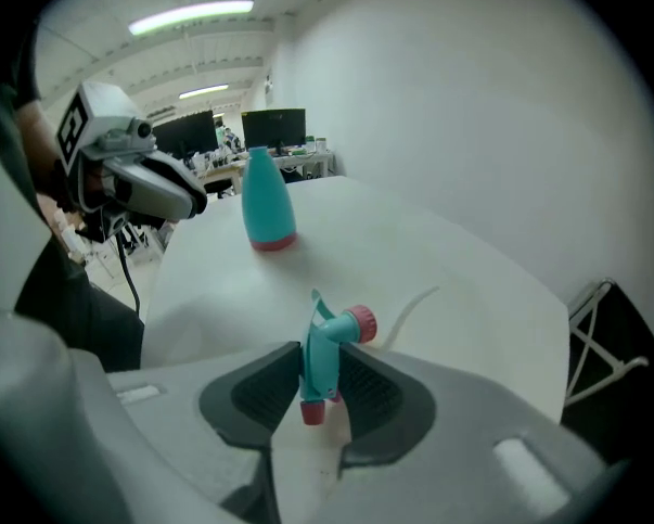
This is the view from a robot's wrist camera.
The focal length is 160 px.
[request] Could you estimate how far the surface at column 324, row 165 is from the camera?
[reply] 157.2 centimetres
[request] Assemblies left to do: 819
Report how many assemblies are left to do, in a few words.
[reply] 819 assemblies left
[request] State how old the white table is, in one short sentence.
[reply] I can't tell the table's age from the photo.
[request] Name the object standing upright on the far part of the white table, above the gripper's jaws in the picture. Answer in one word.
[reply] Bottle
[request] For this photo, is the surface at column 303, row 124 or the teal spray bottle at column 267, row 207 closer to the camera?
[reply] the teal spray bottle at column 267, row 207
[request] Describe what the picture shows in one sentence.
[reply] A gripper with black jaws holds a teal and pink spray nozzle over a white table where a teal bottle stands, with another gripper device at the left and desks with monitors in the background.
